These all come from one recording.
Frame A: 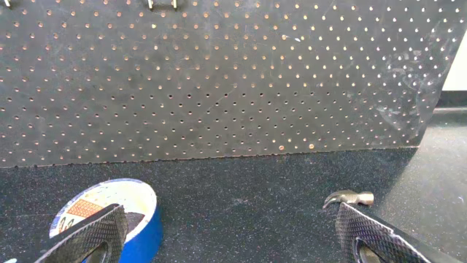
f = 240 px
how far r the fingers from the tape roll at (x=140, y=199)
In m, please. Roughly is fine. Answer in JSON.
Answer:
{"answer_m": 0.21}
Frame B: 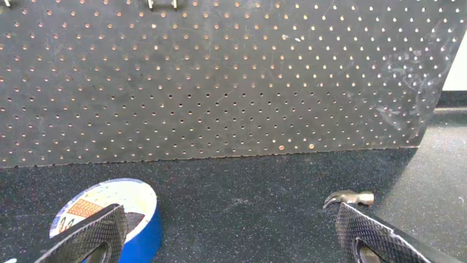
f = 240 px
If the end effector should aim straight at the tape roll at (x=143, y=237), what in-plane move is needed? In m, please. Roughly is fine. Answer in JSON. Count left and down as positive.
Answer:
{"left_m": 0.08, "down_m": 0.11}
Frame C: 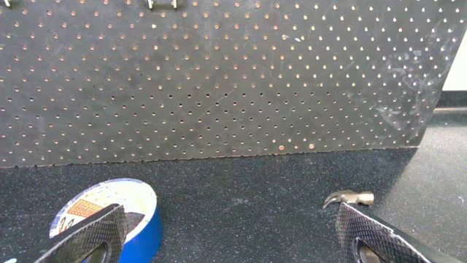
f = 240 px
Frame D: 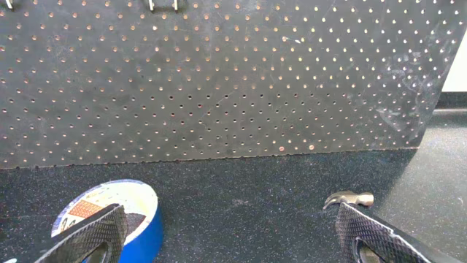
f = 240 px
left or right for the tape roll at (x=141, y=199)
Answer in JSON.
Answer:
{"answer": "left"}
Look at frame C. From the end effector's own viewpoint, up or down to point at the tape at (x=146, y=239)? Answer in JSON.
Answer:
{"answer": "down"}
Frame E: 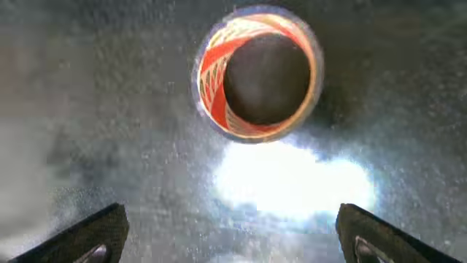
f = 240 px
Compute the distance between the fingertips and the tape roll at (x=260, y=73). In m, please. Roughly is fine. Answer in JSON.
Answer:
{"answer_m": 0.14}
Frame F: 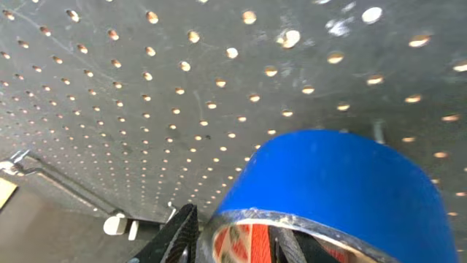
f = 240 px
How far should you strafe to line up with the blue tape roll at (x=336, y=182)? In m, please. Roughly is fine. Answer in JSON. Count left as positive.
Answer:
{"left_m": -0.03}
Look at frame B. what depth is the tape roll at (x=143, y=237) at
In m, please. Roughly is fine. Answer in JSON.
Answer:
{"answer_m": 0.22}
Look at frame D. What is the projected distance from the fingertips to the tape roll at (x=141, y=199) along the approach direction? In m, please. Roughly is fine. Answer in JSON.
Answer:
{"answer_m": 0.13}
